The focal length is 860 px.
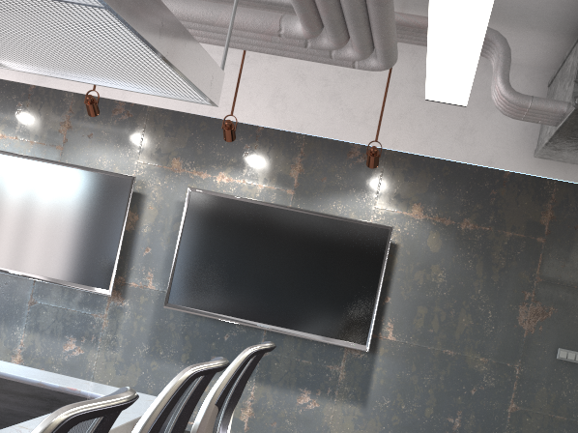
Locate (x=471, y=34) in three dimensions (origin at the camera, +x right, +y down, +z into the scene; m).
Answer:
(0.65, -0.65, 3.09)

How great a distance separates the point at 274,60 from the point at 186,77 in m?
2.72

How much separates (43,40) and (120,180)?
9.02ft

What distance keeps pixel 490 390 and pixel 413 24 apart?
2.77 meters

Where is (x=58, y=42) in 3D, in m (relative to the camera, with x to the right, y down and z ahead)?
(-1.07, -0.81, 4.04)

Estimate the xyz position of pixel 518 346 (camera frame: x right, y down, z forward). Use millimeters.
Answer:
(1709, 968, 6319)

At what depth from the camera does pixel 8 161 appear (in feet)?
22.7

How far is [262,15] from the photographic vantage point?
497 cm

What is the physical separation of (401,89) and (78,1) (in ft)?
12.5

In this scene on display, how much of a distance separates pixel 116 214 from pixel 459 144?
2706mm

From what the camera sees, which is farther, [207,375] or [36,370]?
[36,370]

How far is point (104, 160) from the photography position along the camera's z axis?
692 cm

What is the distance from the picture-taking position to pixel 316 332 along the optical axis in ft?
21.1

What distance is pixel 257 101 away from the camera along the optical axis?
267 inches

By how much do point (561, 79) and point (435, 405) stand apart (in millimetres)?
2517

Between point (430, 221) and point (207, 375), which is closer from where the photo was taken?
point (207, 375)

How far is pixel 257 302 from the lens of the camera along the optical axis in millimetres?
6514

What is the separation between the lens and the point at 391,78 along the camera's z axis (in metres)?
6.64

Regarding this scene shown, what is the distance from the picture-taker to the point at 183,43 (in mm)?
3997

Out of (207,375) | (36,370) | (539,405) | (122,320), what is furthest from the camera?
(122,320)

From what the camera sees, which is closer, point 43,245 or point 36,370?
point 36,370

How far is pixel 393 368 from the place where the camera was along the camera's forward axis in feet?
21.1

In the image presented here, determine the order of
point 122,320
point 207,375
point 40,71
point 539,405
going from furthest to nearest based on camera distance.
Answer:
point 122,320 > point 539,405 > point 40,71 > point 207,375
